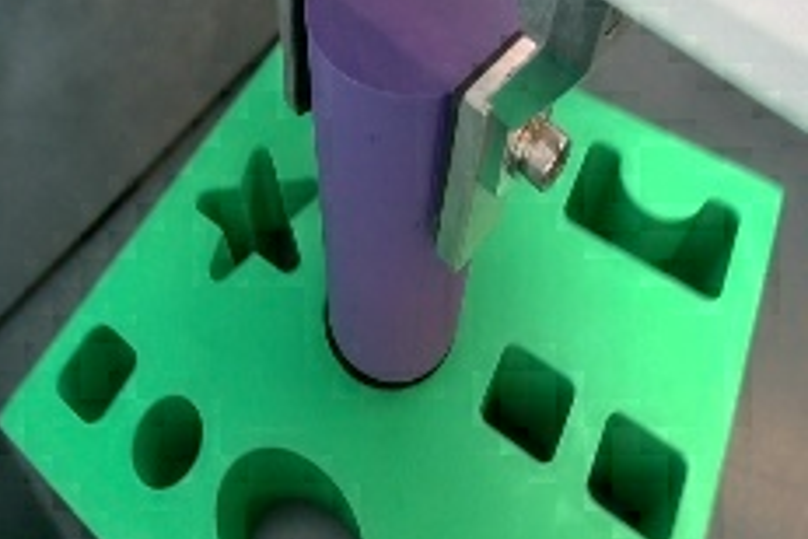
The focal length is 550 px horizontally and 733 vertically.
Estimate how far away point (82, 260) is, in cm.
30.1
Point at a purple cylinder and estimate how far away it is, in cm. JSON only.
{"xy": [400, 15], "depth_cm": 12.6}
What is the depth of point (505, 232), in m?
0.225
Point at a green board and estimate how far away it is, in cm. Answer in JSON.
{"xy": [547, 491], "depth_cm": 18.1}
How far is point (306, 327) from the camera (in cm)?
21.5
